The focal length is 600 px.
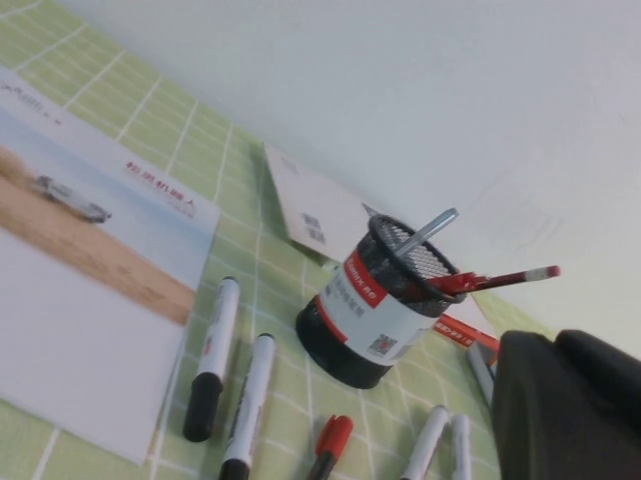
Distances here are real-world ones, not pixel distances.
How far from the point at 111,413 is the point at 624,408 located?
0.256 metres

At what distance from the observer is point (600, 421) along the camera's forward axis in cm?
8.8

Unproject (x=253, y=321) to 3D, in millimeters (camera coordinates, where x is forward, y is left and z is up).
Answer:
(432, 43, -53)

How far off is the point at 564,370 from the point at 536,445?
2.2cm

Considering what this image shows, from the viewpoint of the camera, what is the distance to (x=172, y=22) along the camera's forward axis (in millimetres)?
702

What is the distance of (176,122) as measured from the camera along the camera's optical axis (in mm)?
632

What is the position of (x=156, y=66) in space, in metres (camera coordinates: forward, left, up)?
(0.725, 0.187, 0.216)

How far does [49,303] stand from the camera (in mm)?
322

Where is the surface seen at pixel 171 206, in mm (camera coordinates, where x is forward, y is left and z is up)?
(485, 114, 33)

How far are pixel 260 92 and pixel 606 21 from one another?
41.2cm

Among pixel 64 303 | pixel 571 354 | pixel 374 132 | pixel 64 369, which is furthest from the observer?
pixel 374 132

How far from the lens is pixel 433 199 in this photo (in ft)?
2.691

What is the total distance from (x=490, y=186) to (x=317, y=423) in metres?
0.521

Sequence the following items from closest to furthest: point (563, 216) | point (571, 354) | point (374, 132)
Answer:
point (571, 354) → point (374, 132) → point (563, 216)

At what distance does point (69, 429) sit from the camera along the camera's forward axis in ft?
0.898

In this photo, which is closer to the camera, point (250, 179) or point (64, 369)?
point (64, 369)

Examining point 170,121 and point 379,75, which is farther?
point 379,75

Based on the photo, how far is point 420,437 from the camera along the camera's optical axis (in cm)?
43.3

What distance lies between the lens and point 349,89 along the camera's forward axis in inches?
29.27

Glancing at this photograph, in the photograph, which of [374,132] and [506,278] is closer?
[506,278]

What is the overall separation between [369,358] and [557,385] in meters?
0.343

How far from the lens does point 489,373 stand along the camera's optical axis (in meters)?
0.585

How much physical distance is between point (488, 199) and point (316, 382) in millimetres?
489
